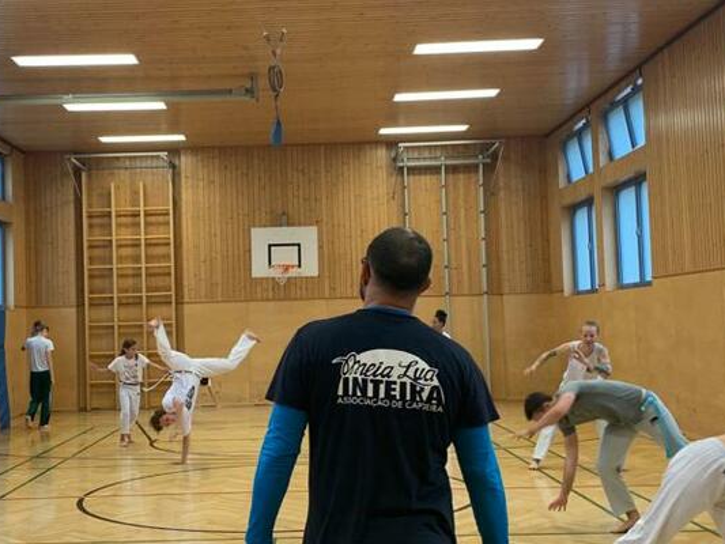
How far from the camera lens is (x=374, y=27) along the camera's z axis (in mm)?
12578

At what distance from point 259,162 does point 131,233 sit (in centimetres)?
310

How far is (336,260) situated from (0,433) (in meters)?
7.72

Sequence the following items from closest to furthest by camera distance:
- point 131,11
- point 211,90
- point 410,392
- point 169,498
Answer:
point 410,392 → point 169,498 → point 131,11 → point 211,90

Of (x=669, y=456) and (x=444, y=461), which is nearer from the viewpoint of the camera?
(x=444, y=461)

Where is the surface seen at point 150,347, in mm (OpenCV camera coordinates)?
(-4403, 1572, 19540)

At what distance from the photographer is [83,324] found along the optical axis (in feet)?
64.6

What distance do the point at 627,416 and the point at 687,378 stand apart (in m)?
7.27

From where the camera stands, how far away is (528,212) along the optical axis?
20.6m

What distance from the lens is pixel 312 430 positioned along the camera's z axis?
2.27m

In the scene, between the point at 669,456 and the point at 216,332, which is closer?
the point at 669,456

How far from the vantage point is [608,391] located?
714 cm

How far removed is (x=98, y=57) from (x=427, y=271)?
1197cm

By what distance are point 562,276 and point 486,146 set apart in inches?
126

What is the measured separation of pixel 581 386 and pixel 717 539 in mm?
1643

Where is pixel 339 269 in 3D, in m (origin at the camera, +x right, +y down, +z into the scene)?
(-0.50, -0.04, 20.21)

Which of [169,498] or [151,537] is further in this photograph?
[169,498]

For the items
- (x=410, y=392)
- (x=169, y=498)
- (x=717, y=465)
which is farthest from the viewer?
(x=169, y=498)

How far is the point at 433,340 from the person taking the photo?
2276 mm

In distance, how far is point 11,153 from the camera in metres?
18.8

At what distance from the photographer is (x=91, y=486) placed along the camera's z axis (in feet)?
33.4

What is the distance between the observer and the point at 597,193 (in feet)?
57.6

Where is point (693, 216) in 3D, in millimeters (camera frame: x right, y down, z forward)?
(4505, -757, 13721)
